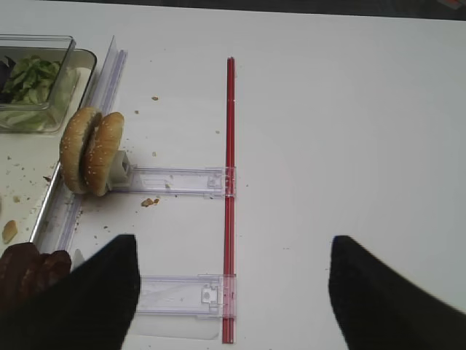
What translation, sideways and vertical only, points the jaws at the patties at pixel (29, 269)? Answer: left: 15.7 cm; down: 10.2 cm
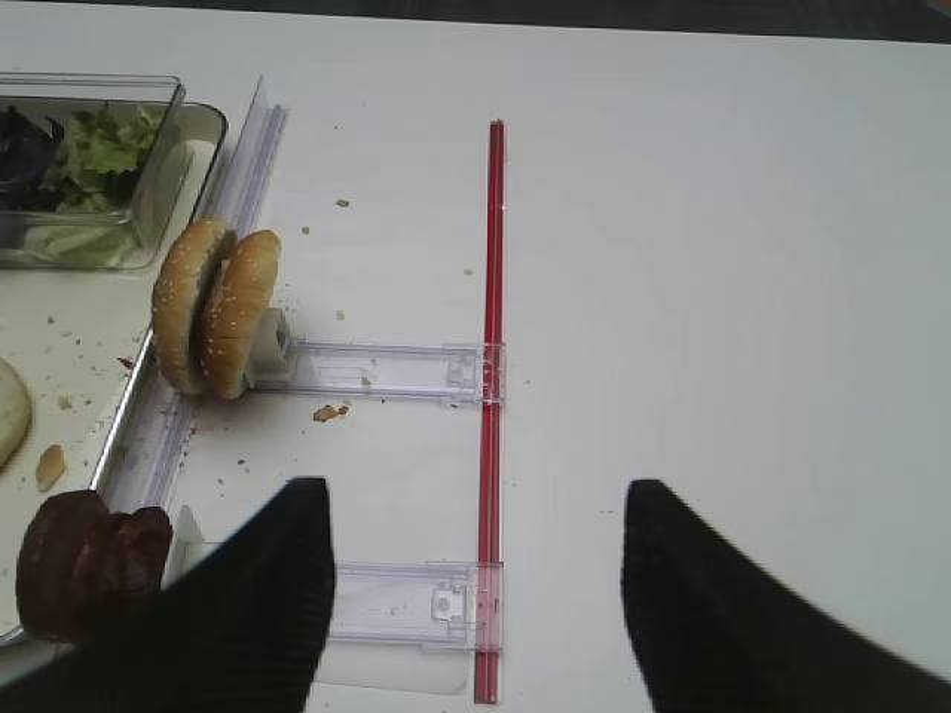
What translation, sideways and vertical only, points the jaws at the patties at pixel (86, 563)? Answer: left: 14.7 cm; down: 10.7 cm
